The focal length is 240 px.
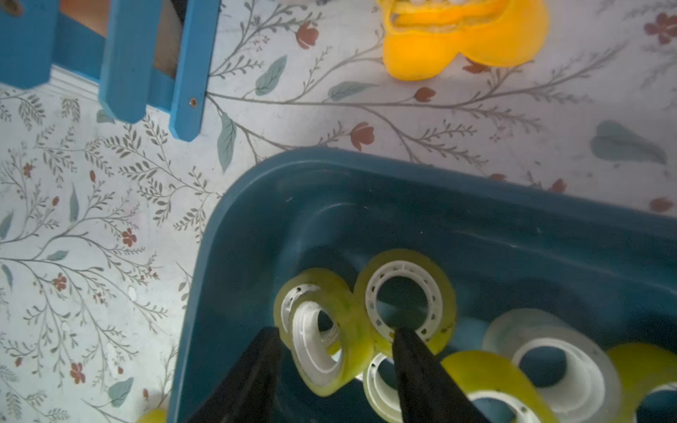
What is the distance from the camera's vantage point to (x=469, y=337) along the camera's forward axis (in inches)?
5.15

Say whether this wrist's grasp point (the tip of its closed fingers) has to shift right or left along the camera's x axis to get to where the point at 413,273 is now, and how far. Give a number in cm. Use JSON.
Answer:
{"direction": "right", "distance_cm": 3.9}

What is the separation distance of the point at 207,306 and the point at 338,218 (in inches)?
3.18

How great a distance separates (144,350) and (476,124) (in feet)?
0.936

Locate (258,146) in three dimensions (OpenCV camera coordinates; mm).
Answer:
(-54, -40, 167)

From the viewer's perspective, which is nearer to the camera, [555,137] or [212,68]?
[555,137]

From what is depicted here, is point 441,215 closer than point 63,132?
Yes

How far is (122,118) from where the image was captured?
127 millimetres

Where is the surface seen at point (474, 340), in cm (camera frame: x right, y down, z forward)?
(7.6, 6.8, 13.0)

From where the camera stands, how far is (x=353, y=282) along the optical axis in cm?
14.6

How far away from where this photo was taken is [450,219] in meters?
0.131

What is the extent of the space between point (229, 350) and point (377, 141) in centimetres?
13.7

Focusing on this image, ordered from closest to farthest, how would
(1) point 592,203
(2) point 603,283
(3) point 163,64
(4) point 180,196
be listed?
1. (1) point 592,203
2. (2) point 603,283
3. (3) point 163,64
4. (4) point 180,196

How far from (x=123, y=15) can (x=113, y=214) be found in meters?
0.149

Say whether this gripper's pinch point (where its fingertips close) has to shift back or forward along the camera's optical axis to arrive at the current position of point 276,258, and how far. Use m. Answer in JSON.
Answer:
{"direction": "forward", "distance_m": 0.053}

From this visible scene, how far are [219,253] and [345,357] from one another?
0.228ft

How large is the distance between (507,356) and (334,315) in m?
0.083

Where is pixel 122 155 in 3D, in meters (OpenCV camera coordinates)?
(-0.178, -0.040, 0.198)

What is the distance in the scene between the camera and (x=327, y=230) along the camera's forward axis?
15.0cm

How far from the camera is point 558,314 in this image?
121mm

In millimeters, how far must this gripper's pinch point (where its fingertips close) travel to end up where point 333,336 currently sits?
36

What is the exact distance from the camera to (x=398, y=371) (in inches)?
3.70

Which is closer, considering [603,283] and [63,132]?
[603,283]

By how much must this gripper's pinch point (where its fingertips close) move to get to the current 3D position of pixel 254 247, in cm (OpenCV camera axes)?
(-4.2, -3.1, 2.6)

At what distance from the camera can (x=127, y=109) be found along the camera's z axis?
129mm

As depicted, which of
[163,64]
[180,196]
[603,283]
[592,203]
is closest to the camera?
[592,203]

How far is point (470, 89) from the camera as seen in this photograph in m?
0.134
